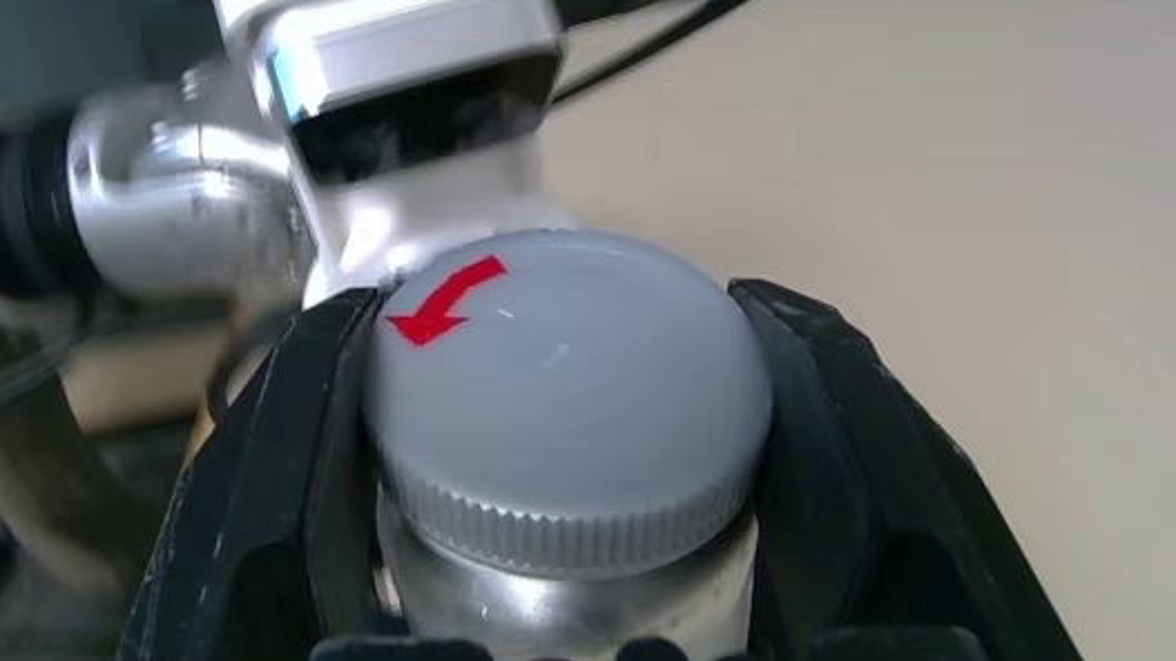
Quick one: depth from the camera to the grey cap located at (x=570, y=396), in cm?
10.3
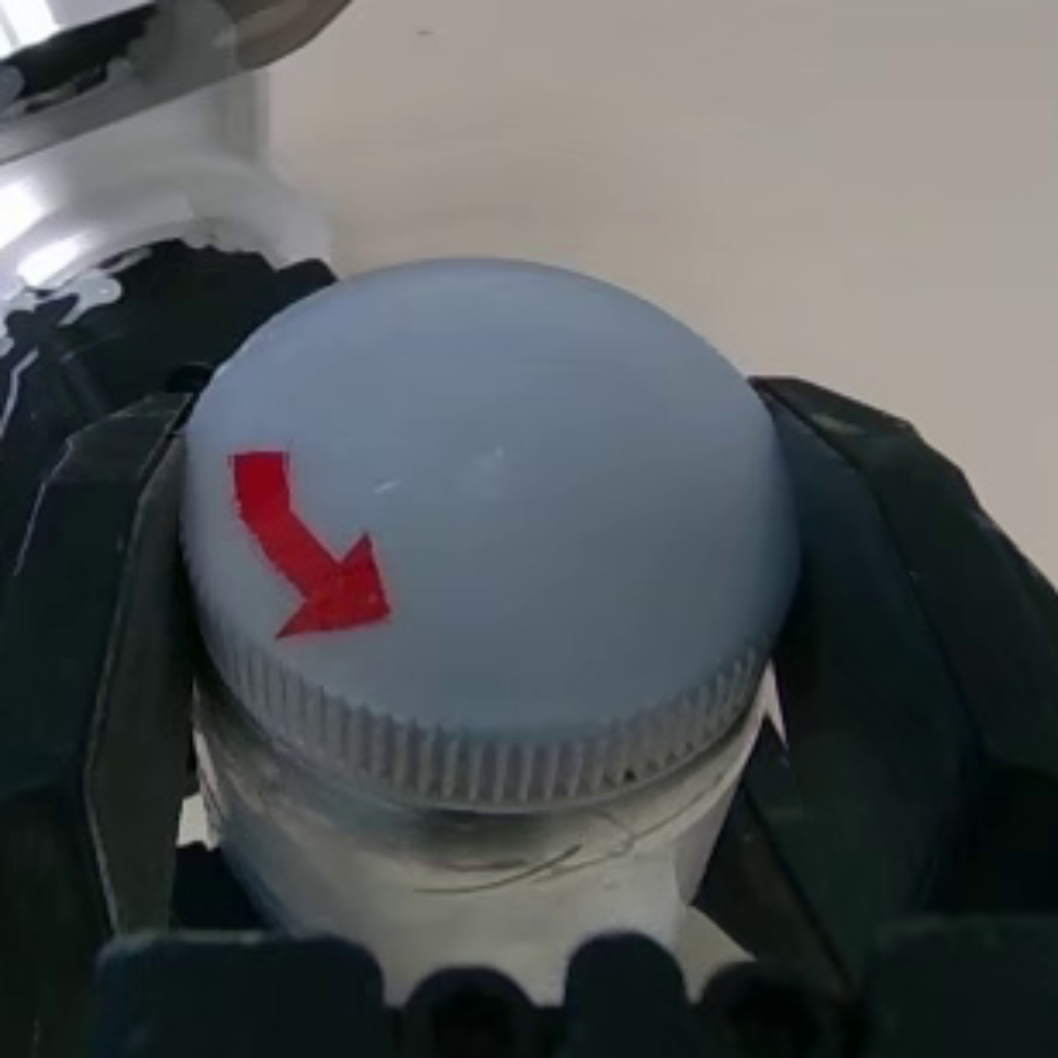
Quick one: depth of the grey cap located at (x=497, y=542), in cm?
10.2
